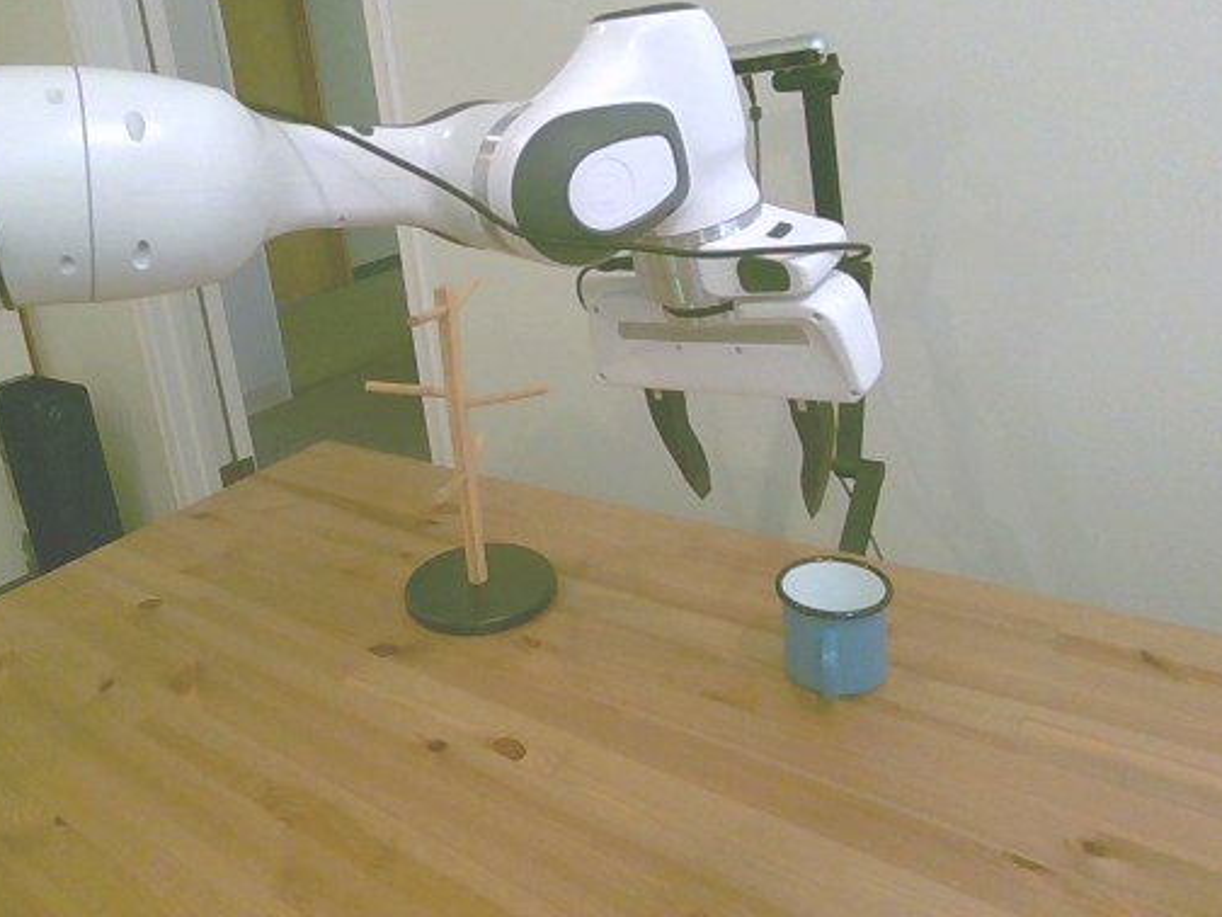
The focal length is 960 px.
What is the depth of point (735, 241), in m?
0.565
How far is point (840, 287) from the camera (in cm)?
55.8
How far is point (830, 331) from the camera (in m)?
0.555
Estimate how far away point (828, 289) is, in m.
0.554
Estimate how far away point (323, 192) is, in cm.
56.2
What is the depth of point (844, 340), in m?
0.553
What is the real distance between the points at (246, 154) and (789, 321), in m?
0.336
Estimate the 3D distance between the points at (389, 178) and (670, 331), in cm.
21.3
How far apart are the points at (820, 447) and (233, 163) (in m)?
0.411
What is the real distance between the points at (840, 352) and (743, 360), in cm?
6.6
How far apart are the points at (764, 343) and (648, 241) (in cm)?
9.8
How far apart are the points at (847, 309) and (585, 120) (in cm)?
19.1
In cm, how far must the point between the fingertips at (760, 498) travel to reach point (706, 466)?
4.4
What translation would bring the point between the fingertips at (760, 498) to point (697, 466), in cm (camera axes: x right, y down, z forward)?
-4.1, -2.0, 1.4
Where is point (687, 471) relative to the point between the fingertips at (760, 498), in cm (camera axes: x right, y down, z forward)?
-4.7, -1.6, 1.8
